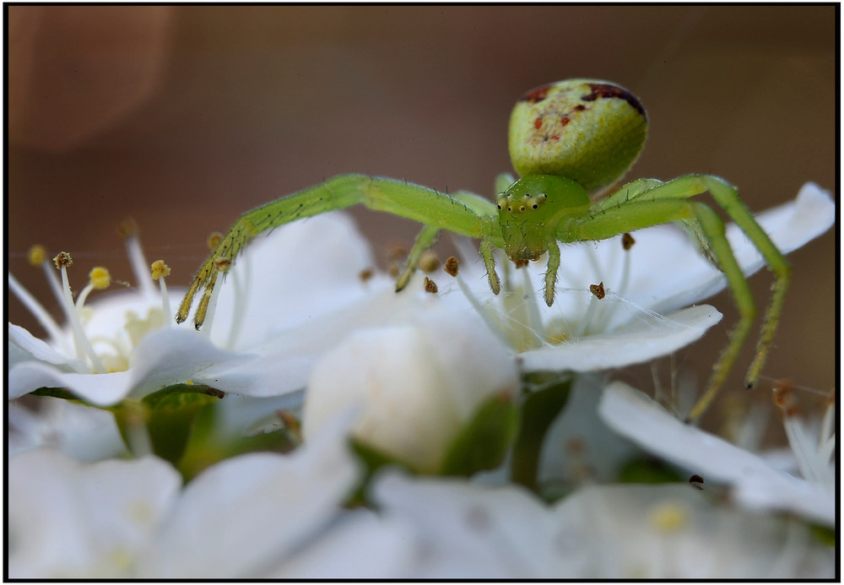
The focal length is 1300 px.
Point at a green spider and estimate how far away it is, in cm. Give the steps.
Location: (548, 206)
Endpoints: (244, 214), (750, 214)
Size in the image = 750 - 244 = 506 px
Physical size ≈ 1.1 cm
Distance from the camera = focal length · physical size / size in the image = 1300 · 1.1 / 506 = 2.8 cm
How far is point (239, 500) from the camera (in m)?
0.02
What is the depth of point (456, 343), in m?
0.02
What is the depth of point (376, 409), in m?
0.02
